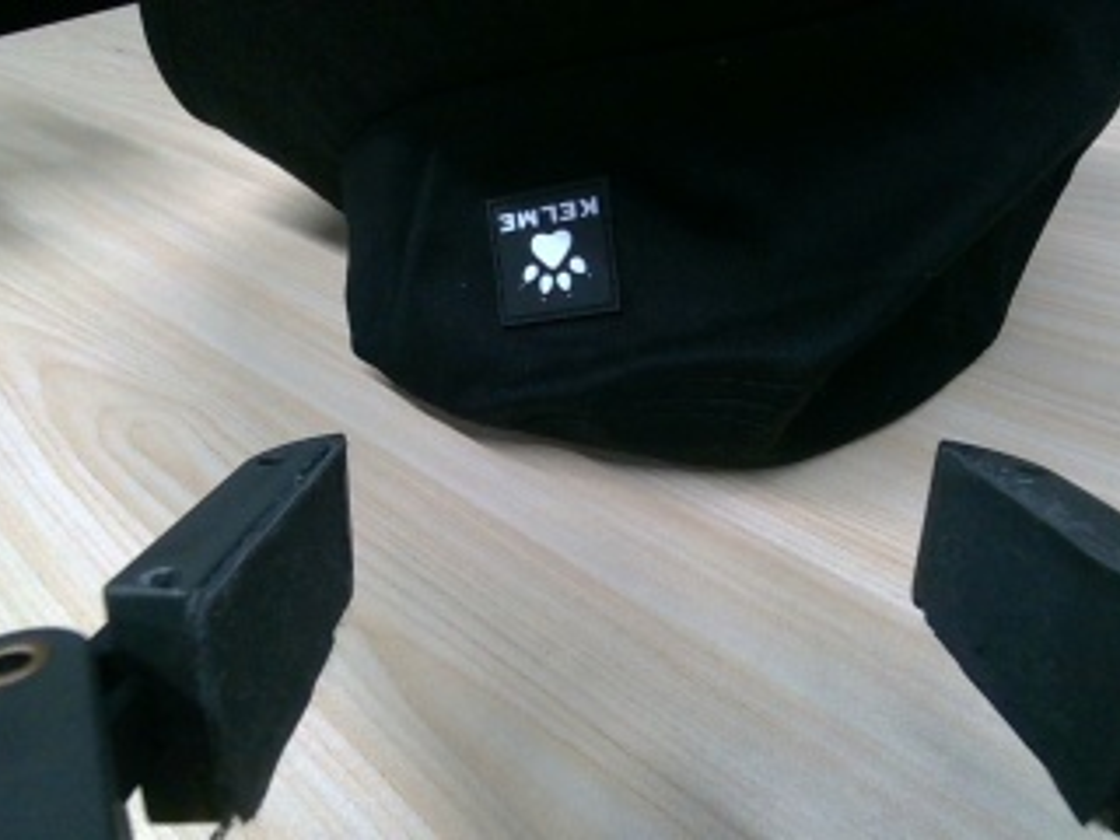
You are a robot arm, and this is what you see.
The real width of the small square black label at pixel (x=551, y=222) is roughly 3 cm.
